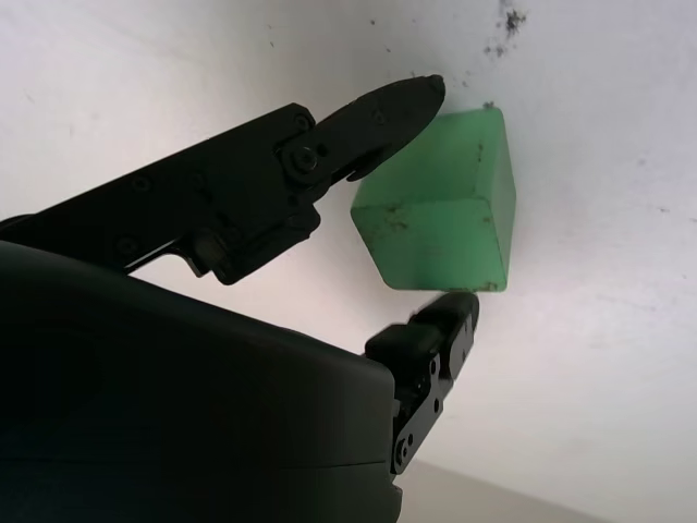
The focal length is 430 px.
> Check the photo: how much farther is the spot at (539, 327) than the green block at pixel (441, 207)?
128 mm
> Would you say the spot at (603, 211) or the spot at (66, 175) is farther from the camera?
the spot at (66, 175)
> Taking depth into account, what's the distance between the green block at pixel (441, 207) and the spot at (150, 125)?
167 mm
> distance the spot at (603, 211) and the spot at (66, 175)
317 mm
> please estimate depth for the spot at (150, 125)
221 mm
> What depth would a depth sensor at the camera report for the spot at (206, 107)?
199 mm
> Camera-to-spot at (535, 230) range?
201 mm
